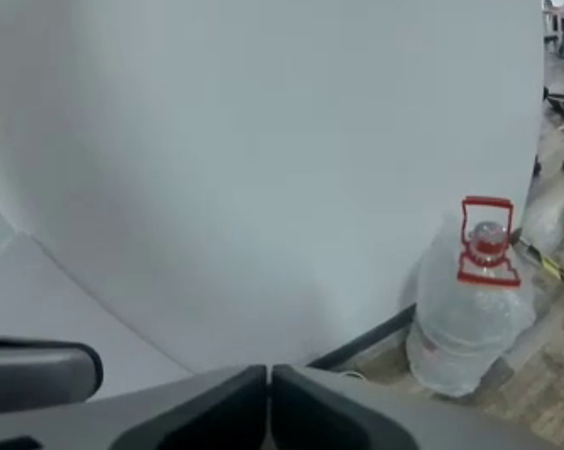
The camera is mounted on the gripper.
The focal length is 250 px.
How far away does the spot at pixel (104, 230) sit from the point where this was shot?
13.1 in
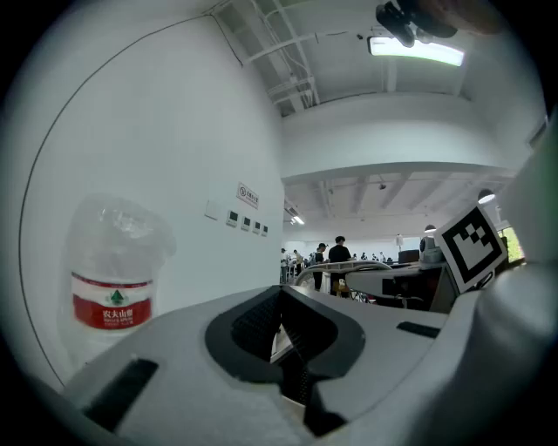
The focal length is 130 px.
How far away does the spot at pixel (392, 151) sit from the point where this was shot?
41.7 in
